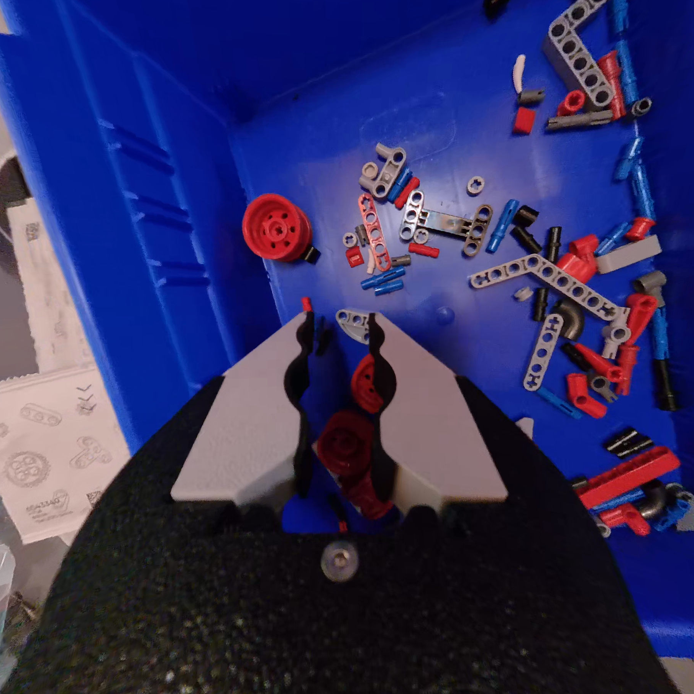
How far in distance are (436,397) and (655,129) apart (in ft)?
0.478

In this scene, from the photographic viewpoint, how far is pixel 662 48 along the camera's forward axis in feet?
0.381

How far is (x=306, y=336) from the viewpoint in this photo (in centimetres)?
12.2

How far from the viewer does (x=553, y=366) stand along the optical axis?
0.518 feet

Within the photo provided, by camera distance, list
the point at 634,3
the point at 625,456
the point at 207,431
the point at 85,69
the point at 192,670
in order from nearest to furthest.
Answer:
the point at 192,670 → the point at 207,431 → the point at 85,69 → the point at 634,3 → the point at 625,456

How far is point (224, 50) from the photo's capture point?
129 millimetres

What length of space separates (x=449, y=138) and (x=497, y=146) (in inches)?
0.89

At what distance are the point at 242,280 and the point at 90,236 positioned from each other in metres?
0.069

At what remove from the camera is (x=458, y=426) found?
3.12 inches

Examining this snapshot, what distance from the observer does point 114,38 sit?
113 millimetres

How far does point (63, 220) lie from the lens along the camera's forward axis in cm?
8.6

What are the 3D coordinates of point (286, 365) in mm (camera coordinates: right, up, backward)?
(-20, -6, -99)

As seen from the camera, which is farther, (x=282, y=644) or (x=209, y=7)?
(x=209, y=7)

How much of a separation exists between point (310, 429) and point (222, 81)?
18.4 centimetres

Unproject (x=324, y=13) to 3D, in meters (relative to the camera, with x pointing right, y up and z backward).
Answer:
(-0.010, 0.134, -0.125)

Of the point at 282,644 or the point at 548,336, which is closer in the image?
the point at 282,644

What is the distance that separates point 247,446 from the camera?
73 mm
